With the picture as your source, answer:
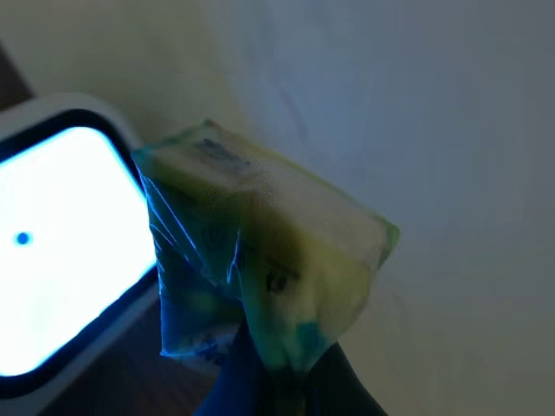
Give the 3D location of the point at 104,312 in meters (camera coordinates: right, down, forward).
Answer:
(-0.064, 0.039, 0.137)

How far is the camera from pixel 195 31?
16.2cm

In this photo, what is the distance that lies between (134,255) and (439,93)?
0.137 metres

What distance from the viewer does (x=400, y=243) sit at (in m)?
0.188

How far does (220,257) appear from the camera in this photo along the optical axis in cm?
8.6

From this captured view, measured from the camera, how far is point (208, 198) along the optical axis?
81 millimetres

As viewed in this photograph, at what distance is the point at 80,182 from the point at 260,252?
9.1 centimetres

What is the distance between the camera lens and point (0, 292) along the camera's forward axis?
0.115m

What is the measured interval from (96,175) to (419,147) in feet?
0.429

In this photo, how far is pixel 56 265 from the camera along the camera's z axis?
127mm

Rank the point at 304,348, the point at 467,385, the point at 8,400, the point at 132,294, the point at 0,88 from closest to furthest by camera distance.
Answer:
the point at 304,348 → the point at 8,400 → the point at 132,294 → the point at 0,88 → the point at 467,385

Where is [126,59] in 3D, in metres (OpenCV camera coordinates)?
(-0.073, -0.072, 0.178)

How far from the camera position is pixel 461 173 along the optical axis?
16.2 cm

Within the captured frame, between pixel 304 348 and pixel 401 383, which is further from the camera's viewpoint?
pixel 401 383

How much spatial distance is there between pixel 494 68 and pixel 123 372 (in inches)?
9.57

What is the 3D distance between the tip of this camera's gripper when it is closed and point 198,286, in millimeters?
23

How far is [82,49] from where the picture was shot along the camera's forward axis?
0.182 metres

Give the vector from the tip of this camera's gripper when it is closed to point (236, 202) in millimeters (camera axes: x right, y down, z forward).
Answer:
(-7, -35, -16)

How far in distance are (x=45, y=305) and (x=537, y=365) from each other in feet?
0.783

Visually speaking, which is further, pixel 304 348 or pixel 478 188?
pixel 478 188

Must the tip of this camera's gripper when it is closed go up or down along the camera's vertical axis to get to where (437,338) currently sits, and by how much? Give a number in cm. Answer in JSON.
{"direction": "down", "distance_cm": 3.9}

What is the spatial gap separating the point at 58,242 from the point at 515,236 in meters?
0.187

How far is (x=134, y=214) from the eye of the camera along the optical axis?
14.9 cm

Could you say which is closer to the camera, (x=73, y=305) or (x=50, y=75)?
(x=73, y=305)

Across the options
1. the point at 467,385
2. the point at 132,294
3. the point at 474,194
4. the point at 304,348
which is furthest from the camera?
the point at 467,385

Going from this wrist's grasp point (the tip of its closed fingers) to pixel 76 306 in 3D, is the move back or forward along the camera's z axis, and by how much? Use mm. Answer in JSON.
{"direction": "forward", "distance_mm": 36}

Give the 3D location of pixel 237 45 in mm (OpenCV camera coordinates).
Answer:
(-17, -70, 161)
